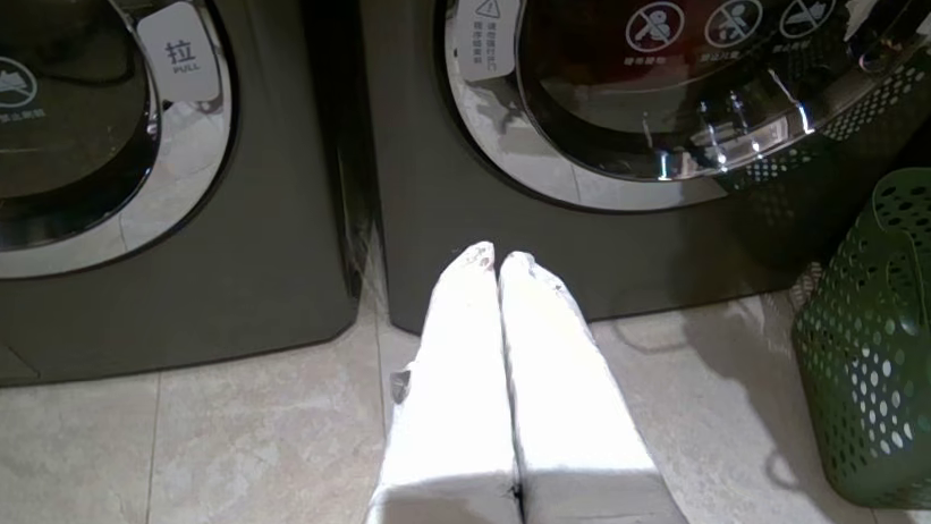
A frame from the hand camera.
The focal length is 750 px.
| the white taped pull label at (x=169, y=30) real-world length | 0.088 meters |
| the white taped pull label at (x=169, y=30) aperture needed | 0.055 meters |
